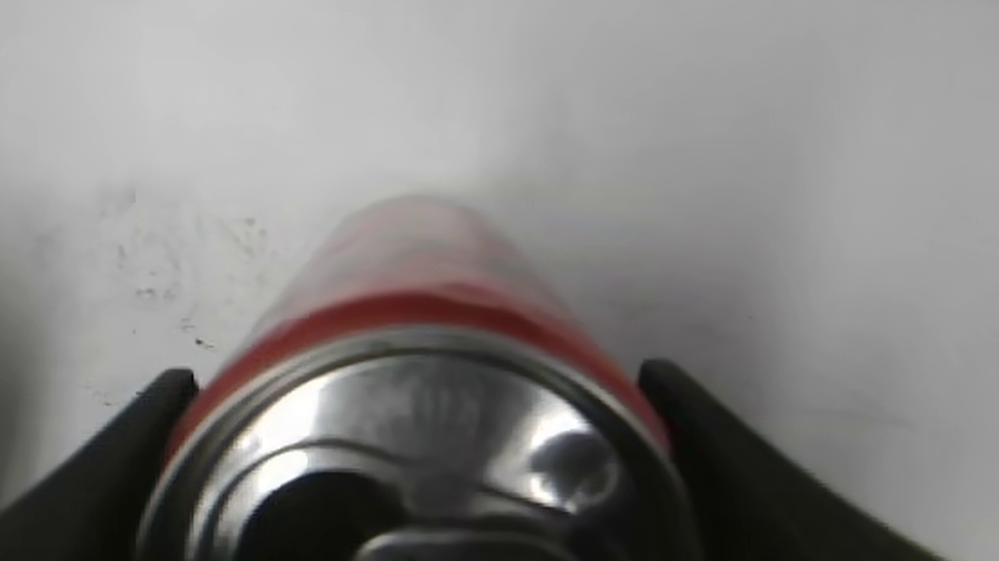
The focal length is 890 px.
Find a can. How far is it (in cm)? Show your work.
Location: (418, 514)
Edges: (171, 460), (668, 460)
Apparent size = 668 - 171 = 497 px
Physical size ~ 4.8 cm
Distance = focal length * physical size / apparent size = 890 * 4.8 / 497 = 8.6 cm
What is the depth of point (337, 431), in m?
0.084
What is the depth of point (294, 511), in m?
0.083
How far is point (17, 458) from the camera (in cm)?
24.2
